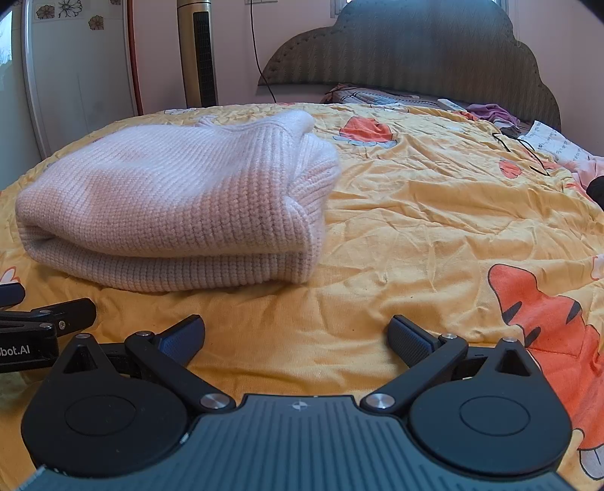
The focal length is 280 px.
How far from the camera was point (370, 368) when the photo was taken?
0.120 m

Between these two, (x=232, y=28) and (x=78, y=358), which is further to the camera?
(x=232, y=28)

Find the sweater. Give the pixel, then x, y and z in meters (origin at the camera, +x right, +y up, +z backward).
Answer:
[181,204], at (-0.055, 0.023, -0.123)

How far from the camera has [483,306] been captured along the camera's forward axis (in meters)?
0.137

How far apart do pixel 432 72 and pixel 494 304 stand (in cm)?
151.8

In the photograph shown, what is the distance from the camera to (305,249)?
0.432 ft

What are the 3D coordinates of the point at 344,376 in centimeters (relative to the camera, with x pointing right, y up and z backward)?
(2.1, -5.5, -11.6)

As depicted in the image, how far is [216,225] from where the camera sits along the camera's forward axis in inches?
4.68

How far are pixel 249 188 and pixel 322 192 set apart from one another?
1.97 inches

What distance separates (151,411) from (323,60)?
1478 millimetres

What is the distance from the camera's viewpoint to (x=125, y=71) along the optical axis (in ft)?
3.478

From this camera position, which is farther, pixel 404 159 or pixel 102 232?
pixel 404 159

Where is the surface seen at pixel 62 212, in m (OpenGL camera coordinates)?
(-0.138, 0.024, -0.120)

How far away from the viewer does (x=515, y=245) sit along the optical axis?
17.9cm

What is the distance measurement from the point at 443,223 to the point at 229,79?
4.607ft

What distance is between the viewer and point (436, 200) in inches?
9.34

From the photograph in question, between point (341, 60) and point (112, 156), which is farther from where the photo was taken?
point (341, 60)

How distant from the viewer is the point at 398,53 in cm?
108.5
